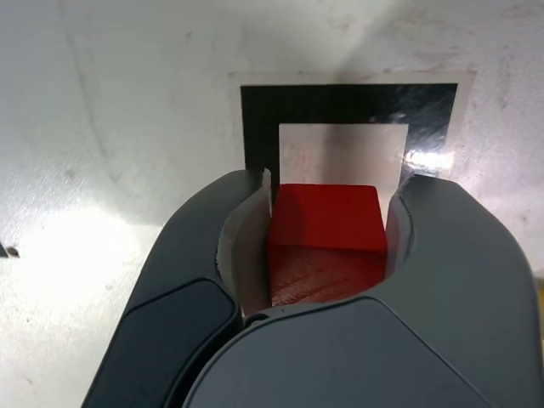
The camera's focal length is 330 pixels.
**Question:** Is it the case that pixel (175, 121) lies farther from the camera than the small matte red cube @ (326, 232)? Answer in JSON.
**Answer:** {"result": true}

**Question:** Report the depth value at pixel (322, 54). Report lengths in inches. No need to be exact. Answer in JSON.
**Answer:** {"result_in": 6}

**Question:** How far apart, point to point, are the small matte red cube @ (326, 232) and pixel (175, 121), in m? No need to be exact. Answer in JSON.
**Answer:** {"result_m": 0.10}

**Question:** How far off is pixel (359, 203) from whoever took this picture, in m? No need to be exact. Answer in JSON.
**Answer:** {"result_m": 0.12}

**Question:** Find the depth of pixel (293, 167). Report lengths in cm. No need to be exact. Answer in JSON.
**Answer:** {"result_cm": 17}

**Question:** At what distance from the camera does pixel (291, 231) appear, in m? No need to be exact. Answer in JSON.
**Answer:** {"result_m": 0.11}

